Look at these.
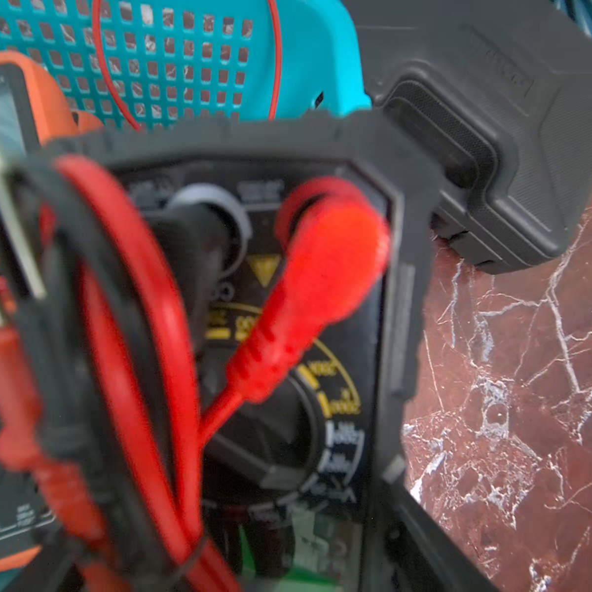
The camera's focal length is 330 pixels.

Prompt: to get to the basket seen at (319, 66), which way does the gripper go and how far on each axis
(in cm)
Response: right by 3.9 cm / up by 11.0 cm / forward by 15.3 cm

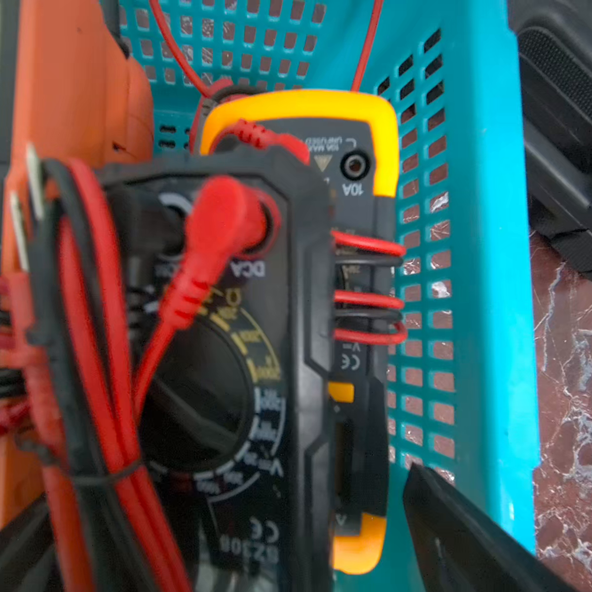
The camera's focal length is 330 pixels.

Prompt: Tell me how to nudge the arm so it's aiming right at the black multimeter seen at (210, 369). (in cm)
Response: left by 0.8 cm / up by 4.5 cm

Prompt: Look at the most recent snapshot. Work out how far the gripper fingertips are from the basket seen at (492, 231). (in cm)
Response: 10.8 cm

